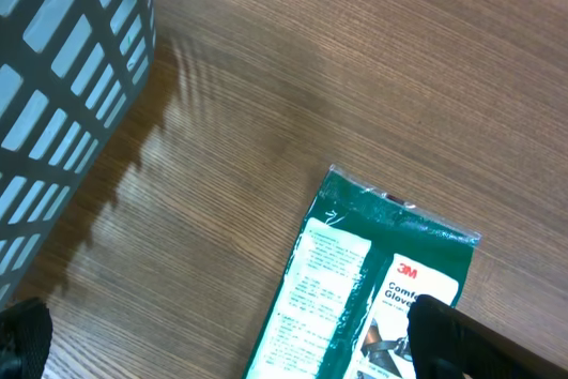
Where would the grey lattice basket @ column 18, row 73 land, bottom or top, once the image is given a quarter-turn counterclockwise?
bottom

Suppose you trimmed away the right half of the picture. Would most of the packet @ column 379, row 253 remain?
no

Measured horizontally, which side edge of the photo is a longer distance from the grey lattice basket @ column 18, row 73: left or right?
right

